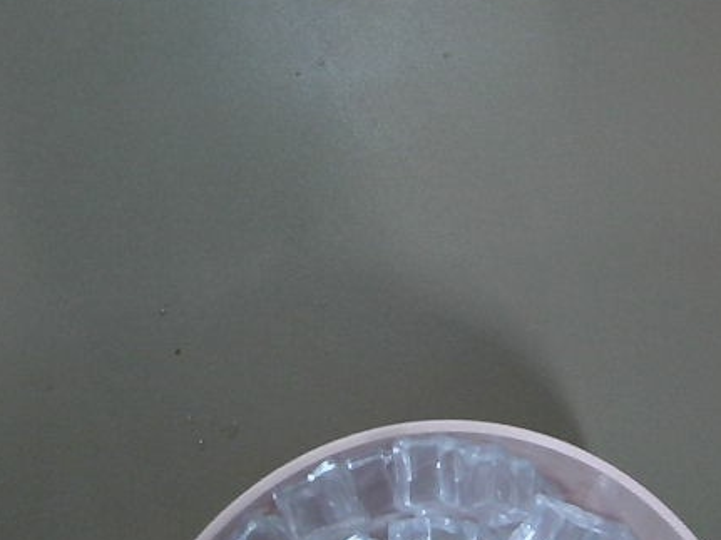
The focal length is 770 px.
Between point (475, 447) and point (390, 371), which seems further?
point (390, 371)

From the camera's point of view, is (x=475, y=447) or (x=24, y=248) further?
(x=24, y=248)

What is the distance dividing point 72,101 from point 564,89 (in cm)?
21.3

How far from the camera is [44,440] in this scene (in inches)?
12.74

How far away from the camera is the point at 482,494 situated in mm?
259

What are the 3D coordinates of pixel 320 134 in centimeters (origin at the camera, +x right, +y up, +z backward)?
(-1.7, 5.9, -33.9)

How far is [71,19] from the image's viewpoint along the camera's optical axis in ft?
1.12

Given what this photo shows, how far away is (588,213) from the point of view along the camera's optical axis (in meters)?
0.34

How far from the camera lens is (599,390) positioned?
33.1cm

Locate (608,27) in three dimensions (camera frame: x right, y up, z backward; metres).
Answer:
(0.111, 0.109, -0.347)

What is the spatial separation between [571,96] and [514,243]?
7.1 cm

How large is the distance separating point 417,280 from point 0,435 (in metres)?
0.18

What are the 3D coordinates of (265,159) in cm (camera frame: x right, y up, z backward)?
(-4.1, 4.8, -33.7)

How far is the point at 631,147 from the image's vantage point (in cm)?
34.2

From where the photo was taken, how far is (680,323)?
335 mm

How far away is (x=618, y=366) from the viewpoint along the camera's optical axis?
332 mm

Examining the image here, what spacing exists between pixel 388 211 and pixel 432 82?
61mm

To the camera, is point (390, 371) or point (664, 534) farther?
point (390, 371)

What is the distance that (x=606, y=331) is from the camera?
334 millimetres

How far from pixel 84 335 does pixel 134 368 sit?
0.082 feet

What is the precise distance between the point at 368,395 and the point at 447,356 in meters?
0.04
